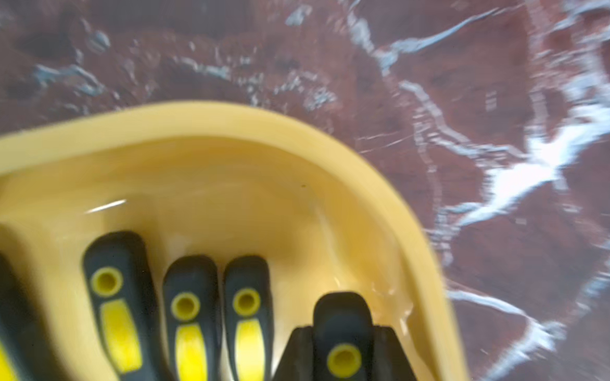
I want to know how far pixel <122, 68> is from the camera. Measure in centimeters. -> 12.4 centimeters.
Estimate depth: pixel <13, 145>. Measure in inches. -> 2.5 inches.
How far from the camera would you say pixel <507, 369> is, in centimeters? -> 15.3 centimeters.
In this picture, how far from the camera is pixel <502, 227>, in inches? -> 5.7 inches.
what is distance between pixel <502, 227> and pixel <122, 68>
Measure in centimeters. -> 15.8 centimeters.
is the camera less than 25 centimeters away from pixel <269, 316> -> Yep.
